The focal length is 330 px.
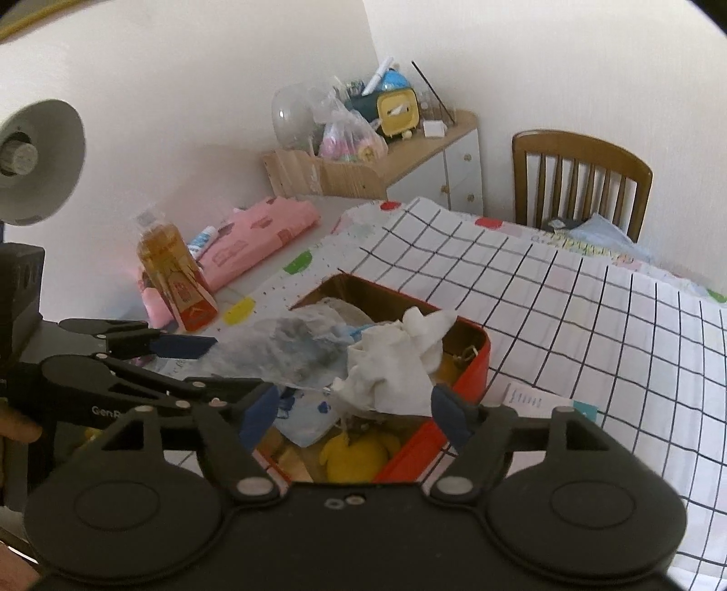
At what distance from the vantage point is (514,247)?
0.428 m

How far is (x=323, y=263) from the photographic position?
0.503 m

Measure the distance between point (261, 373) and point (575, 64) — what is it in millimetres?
1093

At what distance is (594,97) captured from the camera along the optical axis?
0.650 metres

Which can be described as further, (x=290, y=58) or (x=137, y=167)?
(x=290, y=58)

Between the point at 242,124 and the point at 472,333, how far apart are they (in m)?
0.752

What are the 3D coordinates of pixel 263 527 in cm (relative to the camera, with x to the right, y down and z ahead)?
(-1.5, 3.5, 4.6)

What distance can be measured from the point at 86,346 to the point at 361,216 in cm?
48.2

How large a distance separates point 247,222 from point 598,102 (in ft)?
3.353

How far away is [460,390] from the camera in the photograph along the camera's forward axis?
0.230m

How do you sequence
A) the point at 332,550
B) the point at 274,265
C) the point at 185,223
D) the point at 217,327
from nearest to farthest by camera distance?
the point at 332,550 < the point at 217,327 < the point at 274,265 < the point at 185,223

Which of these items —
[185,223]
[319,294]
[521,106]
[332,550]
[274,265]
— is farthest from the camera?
[521,106]

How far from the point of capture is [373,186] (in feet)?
2.086

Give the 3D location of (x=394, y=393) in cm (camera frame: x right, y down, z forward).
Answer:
(2.2, 4.9, 19.5)

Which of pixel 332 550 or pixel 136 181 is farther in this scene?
pixel 136 181

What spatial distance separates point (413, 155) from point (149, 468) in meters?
0.822

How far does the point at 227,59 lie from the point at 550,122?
3.038 ft

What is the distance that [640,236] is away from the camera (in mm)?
790

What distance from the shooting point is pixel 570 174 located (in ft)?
2.716

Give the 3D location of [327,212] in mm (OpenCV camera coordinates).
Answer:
(-54, -188, 632)

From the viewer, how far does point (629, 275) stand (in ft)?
1.103

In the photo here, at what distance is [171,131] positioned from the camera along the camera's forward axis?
584mm
